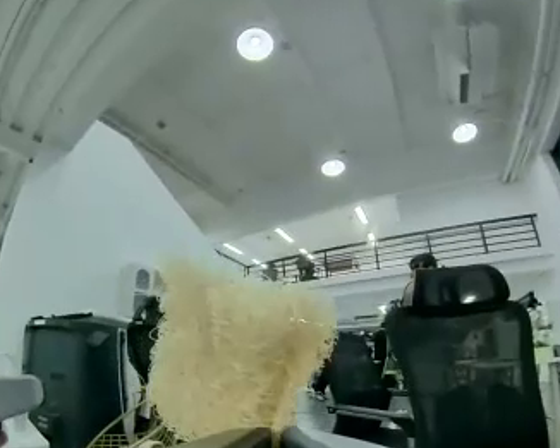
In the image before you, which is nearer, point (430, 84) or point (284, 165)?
point (430, 84)

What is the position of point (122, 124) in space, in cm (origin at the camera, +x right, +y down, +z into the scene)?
(-344.0, -239.4, 546.1)

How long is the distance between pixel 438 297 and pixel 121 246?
3.02 metres

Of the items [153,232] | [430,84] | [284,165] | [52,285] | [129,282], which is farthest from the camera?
[284,165]

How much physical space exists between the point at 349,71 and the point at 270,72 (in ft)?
4.58

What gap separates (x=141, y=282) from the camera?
272.4 cm

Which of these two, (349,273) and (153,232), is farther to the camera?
(349,273)

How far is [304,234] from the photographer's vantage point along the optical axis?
7.01 meters

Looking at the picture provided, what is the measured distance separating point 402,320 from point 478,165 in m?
6.15

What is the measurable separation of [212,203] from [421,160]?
5.53 meters

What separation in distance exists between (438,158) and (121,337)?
6447 millimetres

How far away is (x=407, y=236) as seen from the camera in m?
5.50

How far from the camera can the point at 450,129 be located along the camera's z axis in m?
4.85

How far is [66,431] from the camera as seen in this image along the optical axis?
822mm

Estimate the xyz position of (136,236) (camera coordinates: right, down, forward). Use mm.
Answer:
(-1733, 77, 2969)

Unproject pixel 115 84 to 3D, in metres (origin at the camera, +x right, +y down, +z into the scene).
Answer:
(-0.977, -0.908, 1.450)

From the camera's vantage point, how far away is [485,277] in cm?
73.8

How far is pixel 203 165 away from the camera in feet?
22.00

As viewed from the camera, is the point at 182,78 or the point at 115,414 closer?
the point at 115,414

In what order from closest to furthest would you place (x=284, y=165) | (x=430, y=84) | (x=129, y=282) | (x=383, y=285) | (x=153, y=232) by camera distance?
1. (x=129, y=282)
2. (x=153, y=232)
3. (x=430, y=84)
4. (x=383, y=285)
5. (x=284, y=165)

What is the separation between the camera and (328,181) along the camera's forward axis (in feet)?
21.39

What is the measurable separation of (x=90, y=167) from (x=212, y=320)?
3.30 m

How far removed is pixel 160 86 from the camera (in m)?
4.87
